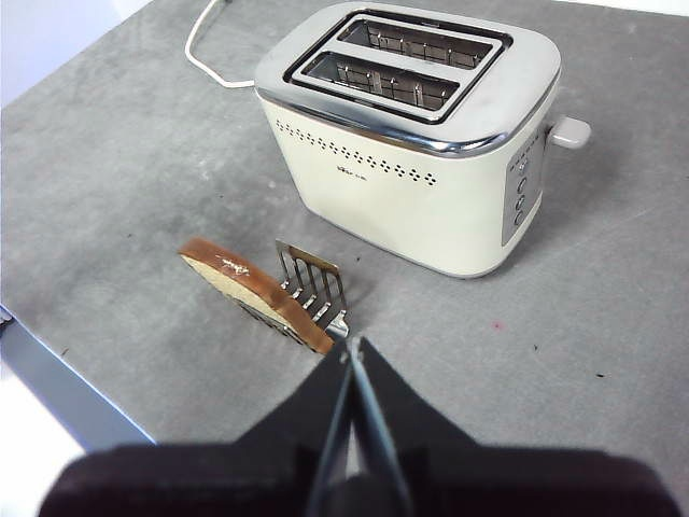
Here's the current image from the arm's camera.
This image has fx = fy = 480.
1. How far should you strafe to line up with the bread at (257,291)? Use a full sentence.
The side offset from the fingertips to the bread at (257,291) works out to 7.0 cm to the left.
2. left/right distance from the fingertips to the rack at (311,287)
Use a full sentence.
The left/right displacement of the rack at (311,287) relative to the tool tip is 4.4 cm to the left.
3. In the approach direction, what's the distance between the fingertips and the rack at (311,287)? Use a full sentence.
Depth-wise, along the approach, the rack at (311,287) lies in front of the fingers by 36.1 cm.
